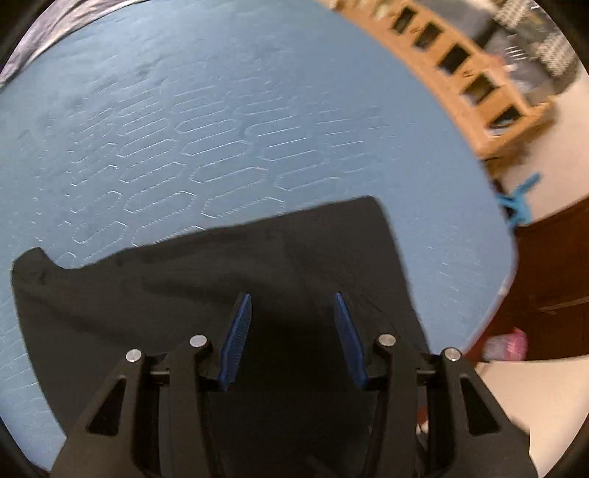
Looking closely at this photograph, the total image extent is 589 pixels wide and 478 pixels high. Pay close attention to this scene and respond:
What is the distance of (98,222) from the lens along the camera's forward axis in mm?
144

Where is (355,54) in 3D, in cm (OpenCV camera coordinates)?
(11.3, -34.9, 30.1)

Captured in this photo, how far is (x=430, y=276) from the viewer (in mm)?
203

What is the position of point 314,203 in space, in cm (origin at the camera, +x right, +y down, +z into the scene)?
(1.7, -3.3, 19.2)

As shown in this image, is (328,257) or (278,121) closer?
(328,257)

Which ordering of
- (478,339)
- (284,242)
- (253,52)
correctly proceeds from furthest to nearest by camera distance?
(253,52)
(478,339)
(284,242)

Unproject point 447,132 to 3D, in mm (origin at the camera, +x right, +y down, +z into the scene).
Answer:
(267, -192, 295)

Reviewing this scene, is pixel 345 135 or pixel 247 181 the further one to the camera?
pixel 345 135

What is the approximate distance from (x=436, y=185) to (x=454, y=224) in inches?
2.16

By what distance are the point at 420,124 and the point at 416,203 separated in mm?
159

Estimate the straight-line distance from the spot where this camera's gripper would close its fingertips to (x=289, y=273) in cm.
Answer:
2.9

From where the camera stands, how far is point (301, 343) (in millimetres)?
142

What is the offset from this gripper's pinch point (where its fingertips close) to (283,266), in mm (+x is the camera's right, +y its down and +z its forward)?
(-7, -19, 26)

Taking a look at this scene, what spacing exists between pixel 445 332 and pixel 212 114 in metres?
0.33

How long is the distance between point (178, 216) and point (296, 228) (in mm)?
94

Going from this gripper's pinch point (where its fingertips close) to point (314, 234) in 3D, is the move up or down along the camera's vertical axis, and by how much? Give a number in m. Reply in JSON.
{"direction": "up", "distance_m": 0.041}

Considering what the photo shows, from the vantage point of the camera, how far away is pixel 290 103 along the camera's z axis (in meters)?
0.22

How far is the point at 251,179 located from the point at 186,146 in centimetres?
7.3

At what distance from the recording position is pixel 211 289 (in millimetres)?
138

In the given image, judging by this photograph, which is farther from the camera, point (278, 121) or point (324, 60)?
point (324, 60)

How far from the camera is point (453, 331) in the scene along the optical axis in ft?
0.64

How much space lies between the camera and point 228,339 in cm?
7.6

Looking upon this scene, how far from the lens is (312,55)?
0.874 ft

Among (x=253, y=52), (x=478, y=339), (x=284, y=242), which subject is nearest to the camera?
(x=284, y=242)

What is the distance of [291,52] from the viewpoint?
259 mm

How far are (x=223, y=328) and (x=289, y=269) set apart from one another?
8.1 cm

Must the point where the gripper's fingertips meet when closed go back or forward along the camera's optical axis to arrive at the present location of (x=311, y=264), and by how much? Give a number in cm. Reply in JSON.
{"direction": "forward", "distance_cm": 3.5}
